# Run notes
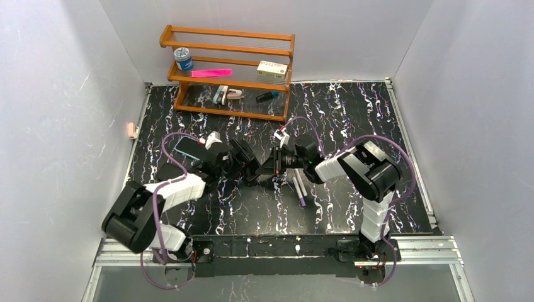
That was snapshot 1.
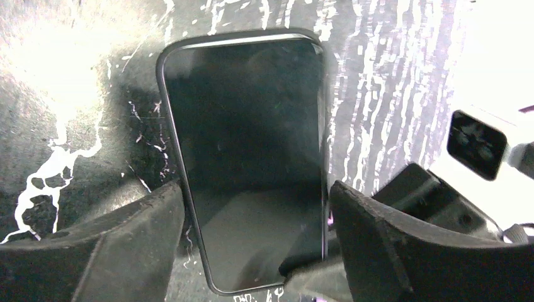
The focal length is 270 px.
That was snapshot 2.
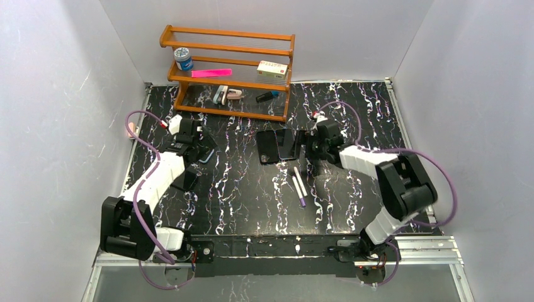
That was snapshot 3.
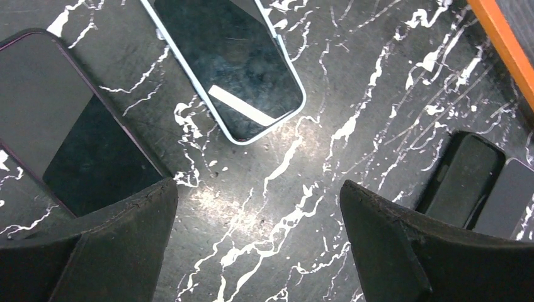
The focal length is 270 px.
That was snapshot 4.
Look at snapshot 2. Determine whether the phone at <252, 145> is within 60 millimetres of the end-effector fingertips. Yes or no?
Yes.

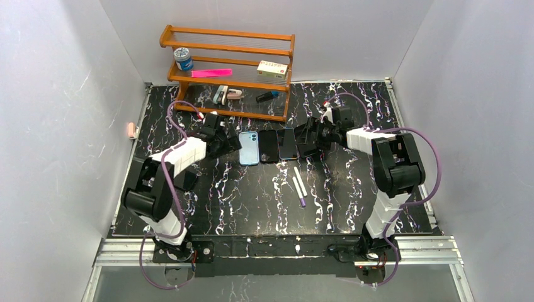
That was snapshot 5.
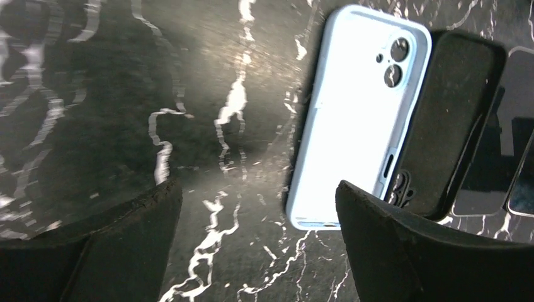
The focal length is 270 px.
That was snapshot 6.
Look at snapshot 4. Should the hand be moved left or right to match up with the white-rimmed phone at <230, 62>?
Left.

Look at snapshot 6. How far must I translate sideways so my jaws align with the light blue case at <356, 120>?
Right by 69 millimetres.

